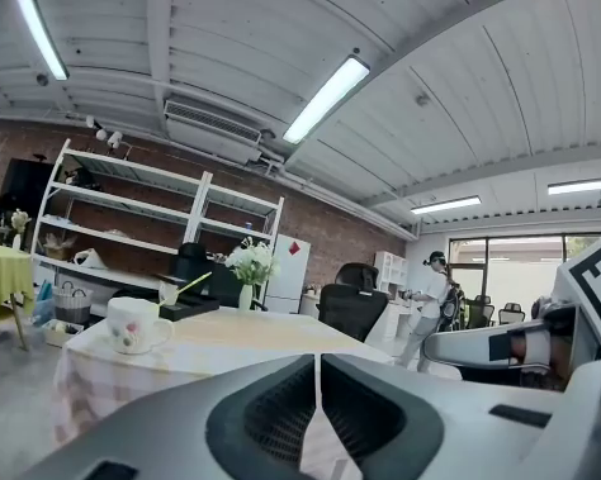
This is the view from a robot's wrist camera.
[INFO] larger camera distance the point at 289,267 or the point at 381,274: the point at 381,274
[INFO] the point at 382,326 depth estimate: 11.0 feet
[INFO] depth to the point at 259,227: 9.8 feet
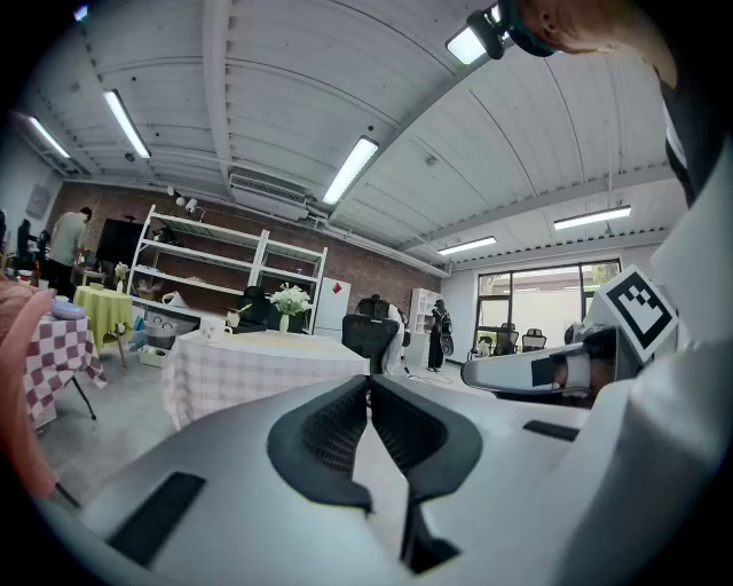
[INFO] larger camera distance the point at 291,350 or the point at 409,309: the point at 409,309
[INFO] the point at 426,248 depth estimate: 13.5 feet
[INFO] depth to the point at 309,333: 8.3 feet
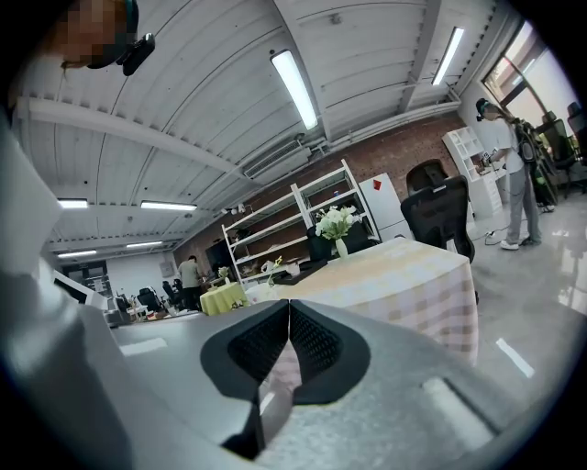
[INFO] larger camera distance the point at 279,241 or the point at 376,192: the point at 279,241
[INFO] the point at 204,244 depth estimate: 14.1 feet
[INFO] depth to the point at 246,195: 11.4 feet
